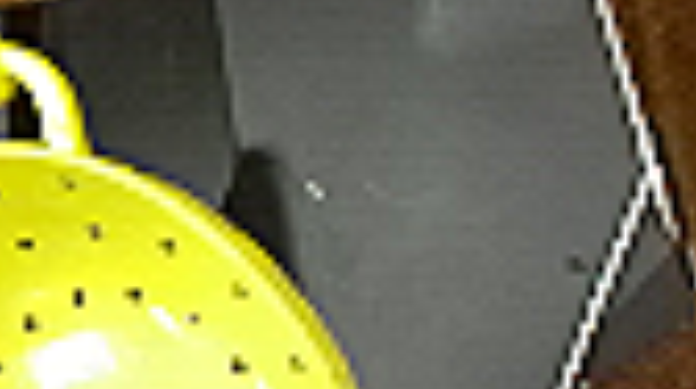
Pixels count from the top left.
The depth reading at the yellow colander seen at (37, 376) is 15 cm.
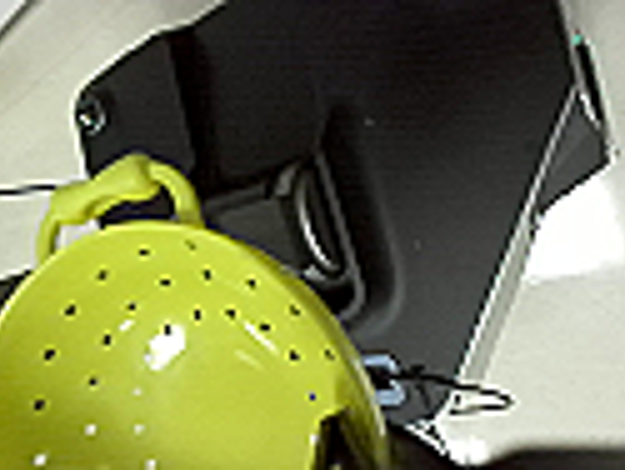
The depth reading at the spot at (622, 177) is 63 cm.
